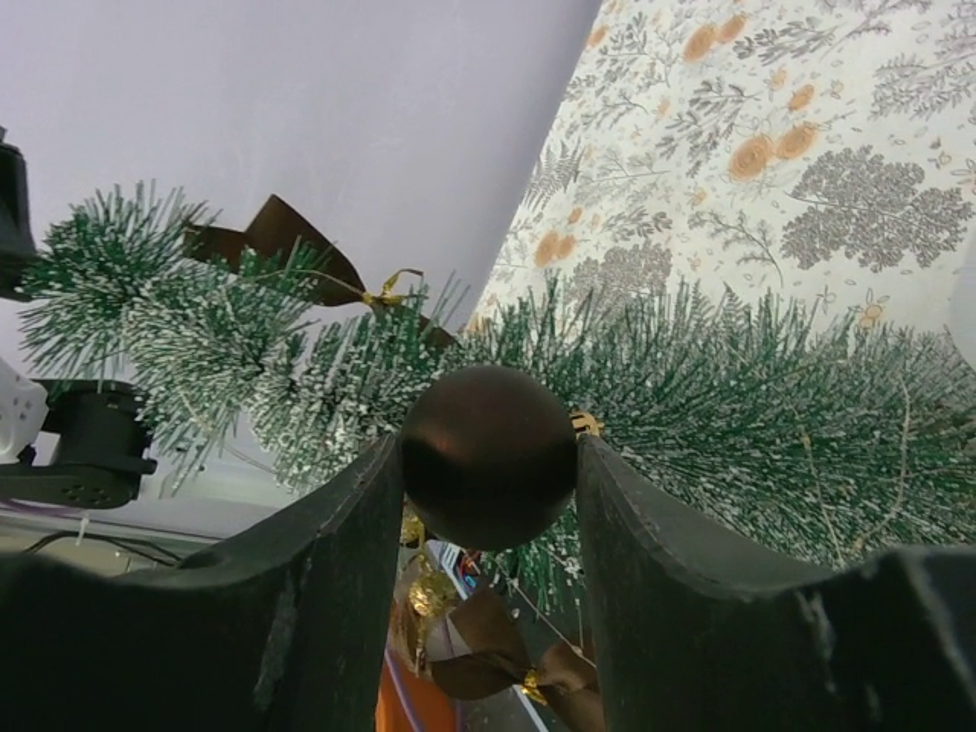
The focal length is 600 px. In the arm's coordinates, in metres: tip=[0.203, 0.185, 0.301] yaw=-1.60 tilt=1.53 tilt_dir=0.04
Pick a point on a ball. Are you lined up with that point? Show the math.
Ball: at (485, 438)
Where the gripper would land if it went straight down: (487, 450)
Gap right in the picture ~ 0.010 m
Gap up in the picture ~ -0.004 m
Picture right, in the arm's axes = (cos(yaw), sin(yaw)) = (cos(-1.60), sin(-1.60)) = (-0.029, -1.000)
Picture up, in the arm's axes = (-sin(yaw), cos(yaw)) = (1.000, -0.029)
Move = gap right * picture right + gap up * picture up = 0.010 * (-0.029, -1.000) + (-0.004) * (1.000, -0.029) = (-0.004, -0.010) m
Target = tip + move = (0.203, 0.185) + (-0.004, -0.010) = (0.199, 0.175) m
Distance to move = sqrt((-0.004)**2 + (-0.010)**2) = 0.011 m
Lined up (within 0.02 m)? 0.011 < 0.02, so yes
